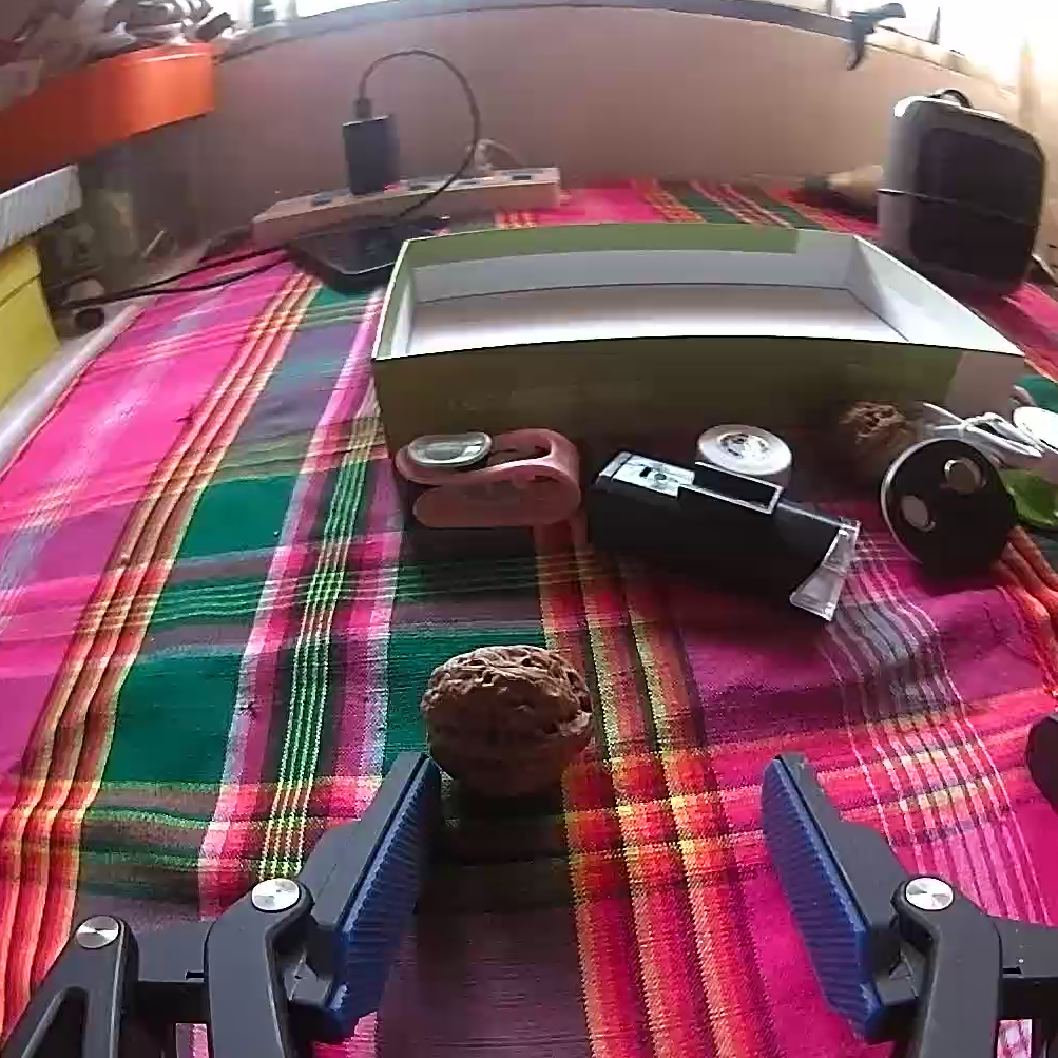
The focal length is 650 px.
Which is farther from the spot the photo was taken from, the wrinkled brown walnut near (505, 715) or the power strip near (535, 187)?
I think the power strip.
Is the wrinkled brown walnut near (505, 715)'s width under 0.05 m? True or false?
True
